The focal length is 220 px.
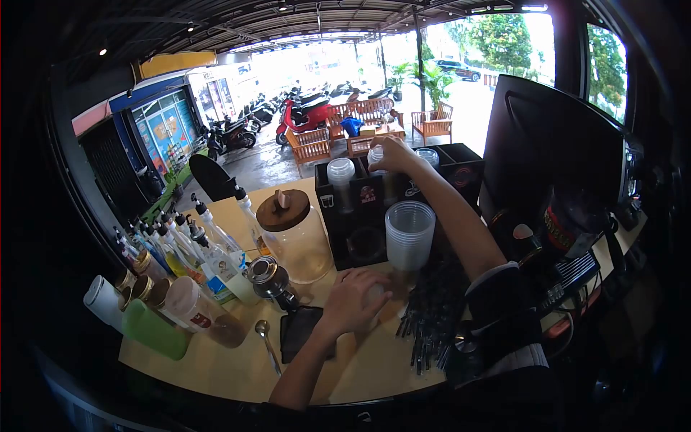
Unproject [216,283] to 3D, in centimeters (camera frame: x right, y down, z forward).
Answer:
(-36.4, 16.4, 50.7)

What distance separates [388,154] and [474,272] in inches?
10.05

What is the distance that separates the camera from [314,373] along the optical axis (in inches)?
11.70

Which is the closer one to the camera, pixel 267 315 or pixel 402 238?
pixel 402 238

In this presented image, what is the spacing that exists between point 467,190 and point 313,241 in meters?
0.453

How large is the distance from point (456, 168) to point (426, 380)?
46.7 centimetres

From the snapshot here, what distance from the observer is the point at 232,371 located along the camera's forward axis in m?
0.386

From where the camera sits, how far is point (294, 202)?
18.43 inches

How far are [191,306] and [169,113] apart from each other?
8.740 meters

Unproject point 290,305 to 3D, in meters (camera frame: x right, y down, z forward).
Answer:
(-0.144, 0.201, 0.498)

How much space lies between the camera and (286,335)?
450 mm

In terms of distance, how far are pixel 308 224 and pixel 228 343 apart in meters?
0.421

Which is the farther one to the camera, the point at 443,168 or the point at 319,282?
the point at 319,282

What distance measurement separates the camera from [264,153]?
497.3 centimetres

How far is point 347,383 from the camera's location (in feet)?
1.185

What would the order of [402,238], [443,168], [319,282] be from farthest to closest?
[319,282] > [443,168] > [402,238]

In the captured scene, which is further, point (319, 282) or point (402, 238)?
point (319, 282)

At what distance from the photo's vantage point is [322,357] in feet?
0.996

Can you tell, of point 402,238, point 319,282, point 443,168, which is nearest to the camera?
point 402,238

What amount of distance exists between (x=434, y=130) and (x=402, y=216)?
4183mm

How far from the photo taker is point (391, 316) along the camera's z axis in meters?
0.464

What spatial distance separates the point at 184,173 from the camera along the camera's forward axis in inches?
176.61

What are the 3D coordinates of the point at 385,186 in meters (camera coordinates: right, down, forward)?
(0.080, -0.083, 0.494)
